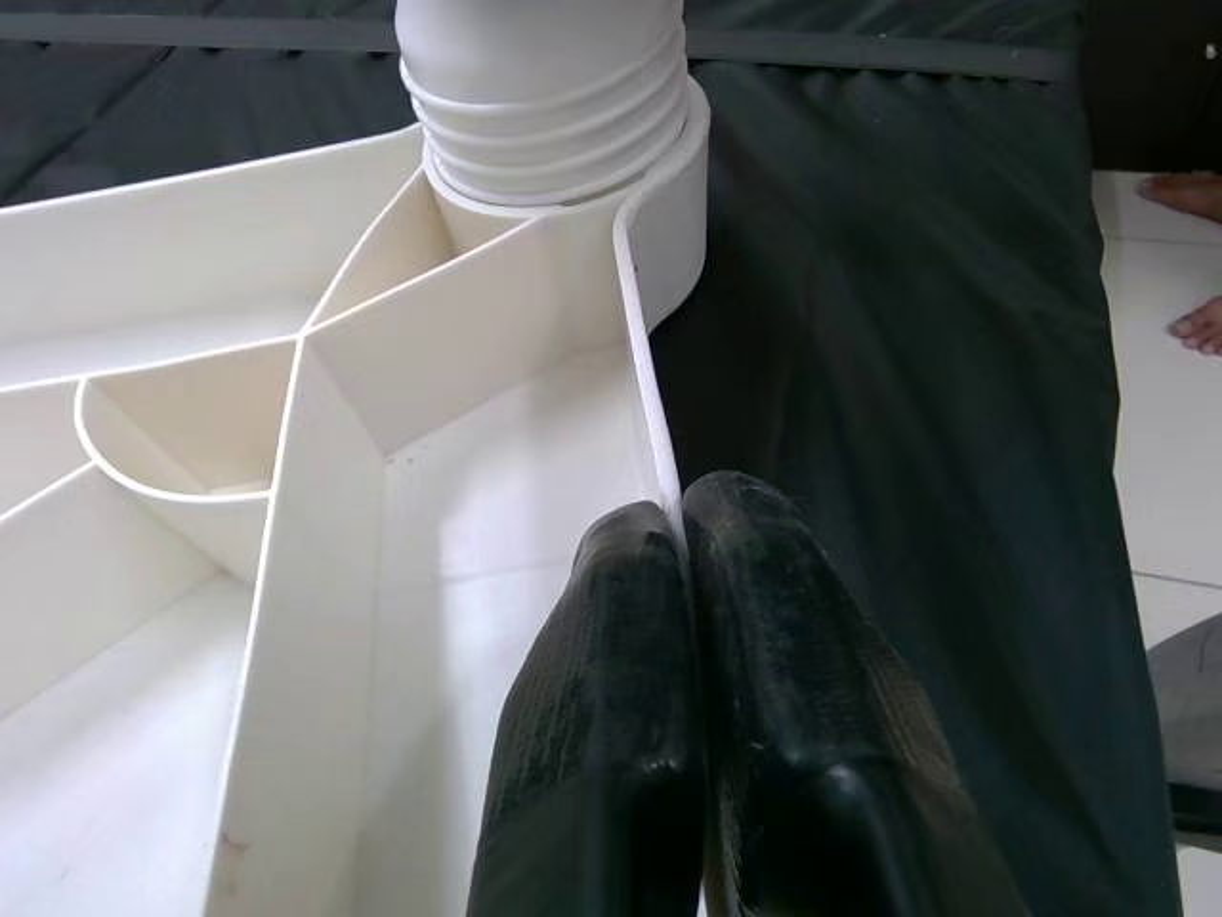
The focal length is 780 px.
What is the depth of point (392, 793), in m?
0.14
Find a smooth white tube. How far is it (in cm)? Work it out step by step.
Location: (548, 100)
Edge pixels: (415, 103), (686, 103)
Size in the image = 686 - 415 = 271 px
Actual size ≈ 5.6 cm
Depth = focal length · actual size / size in the image = 780 · 5.6 / 271 = 16.1 cm
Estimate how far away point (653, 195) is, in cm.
16.9
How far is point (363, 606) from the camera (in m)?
0.14
